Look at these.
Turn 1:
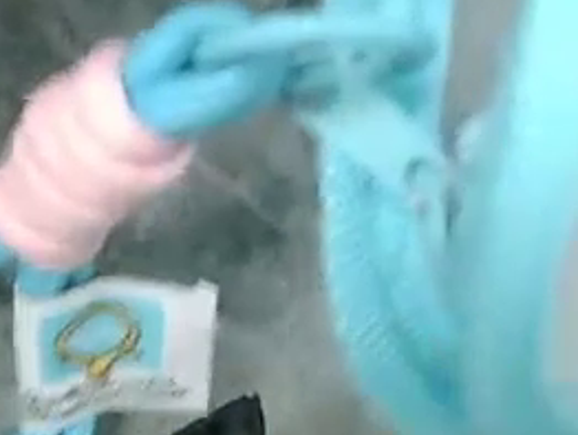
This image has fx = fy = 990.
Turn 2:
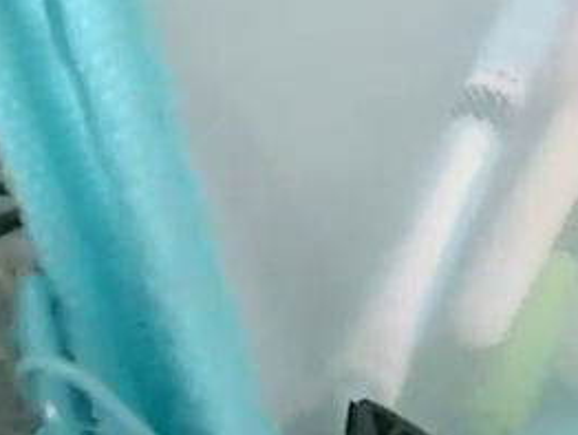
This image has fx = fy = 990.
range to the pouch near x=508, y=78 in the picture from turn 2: 8.8 in
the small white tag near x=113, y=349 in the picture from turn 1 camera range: 6.7 in
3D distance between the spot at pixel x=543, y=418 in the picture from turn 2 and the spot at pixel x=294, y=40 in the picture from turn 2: 3.7 in
